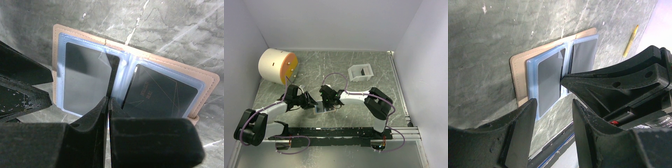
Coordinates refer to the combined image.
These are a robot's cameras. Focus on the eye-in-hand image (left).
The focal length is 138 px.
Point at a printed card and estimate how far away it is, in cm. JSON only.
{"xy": [158, 94], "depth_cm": 12.2}
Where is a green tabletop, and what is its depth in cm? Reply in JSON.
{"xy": [182, 21], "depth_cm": 10.5}
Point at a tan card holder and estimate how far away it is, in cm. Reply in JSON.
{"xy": [206, 78], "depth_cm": 11.2}
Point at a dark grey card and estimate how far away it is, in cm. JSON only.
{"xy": [87, 80], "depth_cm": 14.5}
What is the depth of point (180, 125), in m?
0.034
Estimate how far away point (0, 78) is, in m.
0.088
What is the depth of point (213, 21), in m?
0.099
